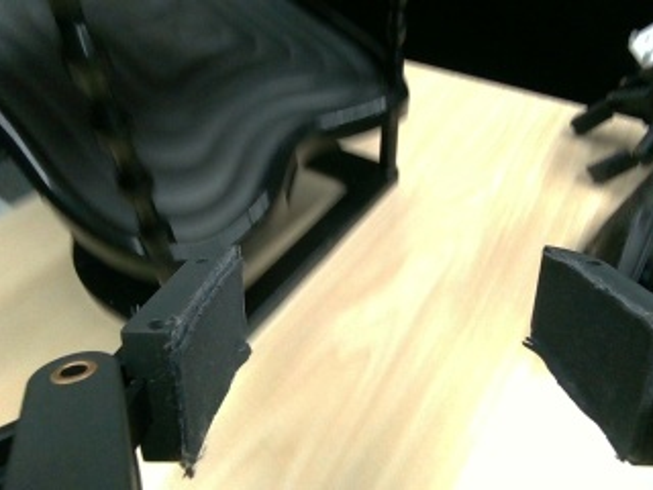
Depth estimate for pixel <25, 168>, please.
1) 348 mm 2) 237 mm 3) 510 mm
2) 237 mm

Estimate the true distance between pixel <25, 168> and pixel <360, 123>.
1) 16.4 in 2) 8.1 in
2) 8.1 in

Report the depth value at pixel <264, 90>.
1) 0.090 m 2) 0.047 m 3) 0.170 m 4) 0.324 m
4) 0.324 m

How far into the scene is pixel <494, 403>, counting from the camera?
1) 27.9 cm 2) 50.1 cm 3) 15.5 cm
1) 27.9 cm

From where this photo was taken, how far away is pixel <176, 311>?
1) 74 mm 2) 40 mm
1) 74 mm

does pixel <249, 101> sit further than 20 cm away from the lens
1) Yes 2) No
1) Yes

